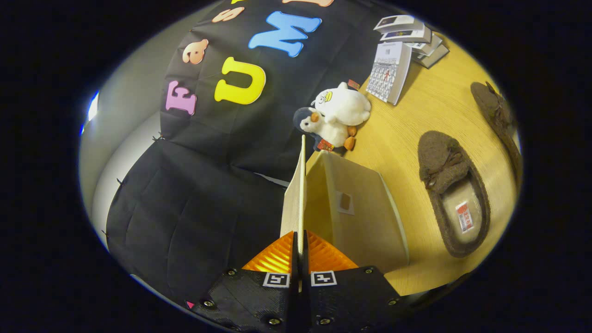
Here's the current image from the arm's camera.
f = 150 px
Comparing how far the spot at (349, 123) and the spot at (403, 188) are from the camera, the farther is the spot at (349, 123).
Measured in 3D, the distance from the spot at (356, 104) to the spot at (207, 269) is 1.110 m.
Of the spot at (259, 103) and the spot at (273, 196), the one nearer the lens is the spot at (259, 103).
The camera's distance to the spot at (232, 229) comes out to 0.792 m.
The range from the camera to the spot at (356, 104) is 0.416 m.
